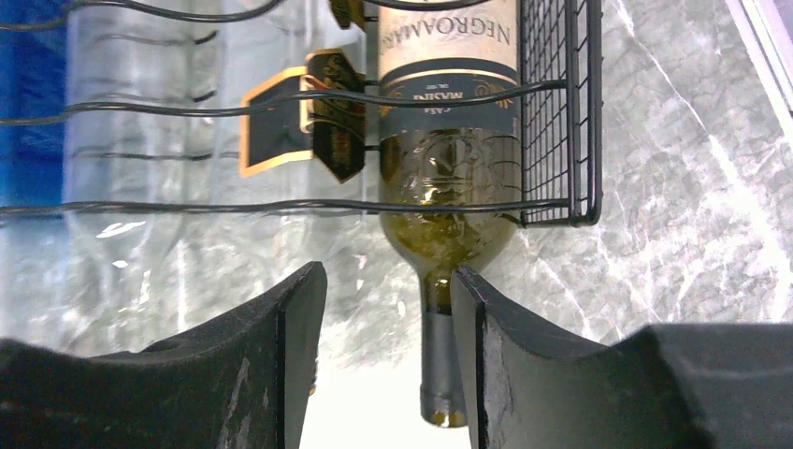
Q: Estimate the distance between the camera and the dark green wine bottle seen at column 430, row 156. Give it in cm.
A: 19.1 cm
